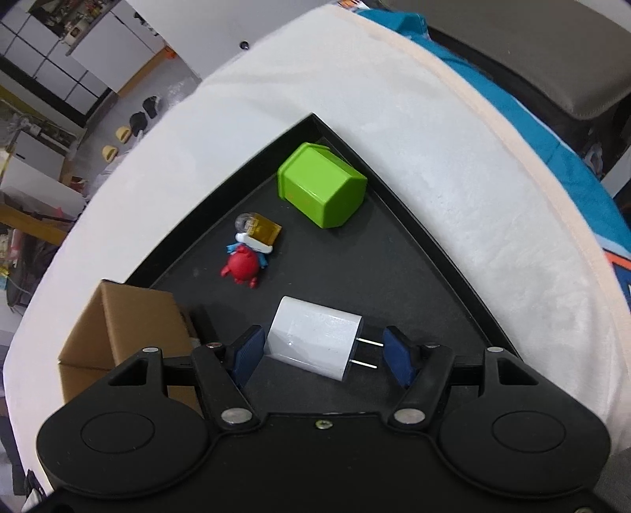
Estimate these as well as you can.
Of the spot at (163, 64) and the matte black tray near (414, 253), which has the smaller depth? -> The matte black tray near (414, 253) sits closer.
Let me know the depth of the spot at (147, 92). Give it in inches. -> Roughly 58 inches from the viewpoint.
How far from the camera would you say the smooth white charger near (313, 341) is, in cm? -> Approximately 13 centimetres.
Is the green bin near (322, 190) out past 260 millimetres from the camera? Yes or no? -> no
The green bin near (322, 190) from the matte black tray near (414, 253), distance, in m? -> 0.08 metres or so.
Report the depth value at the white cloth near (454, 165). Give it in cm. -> 21 centimetres, roughly.
